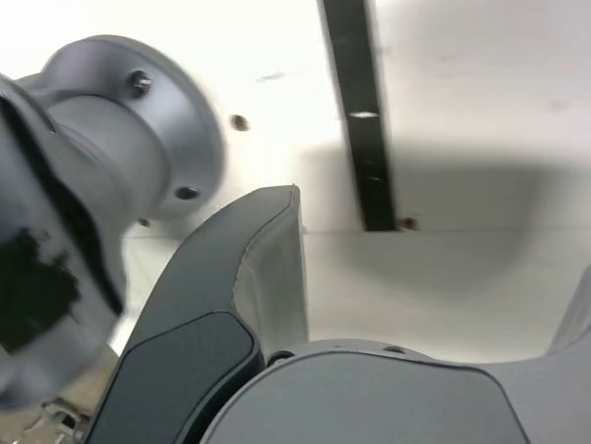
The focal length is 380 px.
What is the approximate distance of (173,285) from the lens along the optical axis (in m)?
0.08

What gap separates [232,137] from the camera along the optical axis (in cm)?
20.2

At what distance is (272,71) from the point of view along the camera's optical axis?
17.5 centimetres

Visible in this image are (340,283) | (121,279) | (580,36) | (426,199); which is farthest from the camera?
(340,283)

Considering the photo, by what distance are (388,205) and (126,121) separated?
13.5 cm

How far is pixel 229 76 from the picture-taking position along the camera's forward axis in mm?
182

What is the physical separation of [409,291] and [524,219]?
0.08m

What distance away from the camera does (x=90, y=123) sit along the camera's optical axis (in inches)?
6.39

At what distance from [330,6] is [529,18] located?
0.07 meters

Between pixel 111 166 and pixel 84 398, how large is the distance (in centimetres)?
324.1

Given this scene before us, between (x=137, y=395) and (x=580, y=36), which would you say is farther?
(x=580, y=36)

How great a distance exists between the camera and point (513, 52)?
14.6 cm

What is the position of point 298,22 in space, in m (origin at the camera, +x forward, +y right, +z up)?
(0.159, 0.001, 0.084)

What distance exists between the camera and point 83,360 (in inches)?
5.89

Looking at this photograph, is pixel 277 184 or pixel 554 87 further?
pixel 277 184

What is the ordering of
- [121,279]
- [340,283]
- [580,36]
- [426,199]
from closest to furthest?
[580,36] < [121,279] < [426,199] < [340,283]

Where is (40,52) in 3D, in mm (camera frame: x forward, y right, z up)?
(200, -135, 90)

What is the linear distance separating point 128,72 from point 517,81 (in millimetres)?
169

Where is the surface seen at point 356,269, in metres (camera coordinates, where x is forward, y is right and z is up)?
(0.236, 0.037, -0.029)

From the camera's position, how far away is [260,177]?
0.697 ft

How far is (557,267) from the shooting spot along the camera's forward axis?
198mm

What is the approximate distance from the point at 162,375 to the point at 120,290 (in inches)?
4.69

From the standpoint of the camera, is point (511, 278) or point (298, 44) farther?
point (511, 278)
